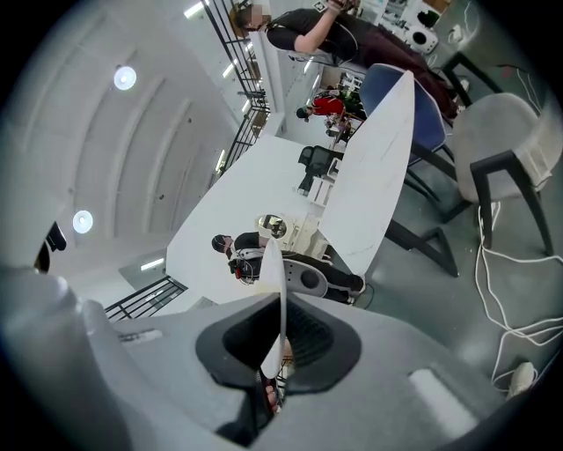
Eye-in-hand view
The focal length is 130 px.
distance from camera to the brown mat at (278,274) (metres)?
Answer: can't see any brown mat
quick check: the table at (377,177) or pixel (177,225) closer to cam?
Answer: table at (377,177)
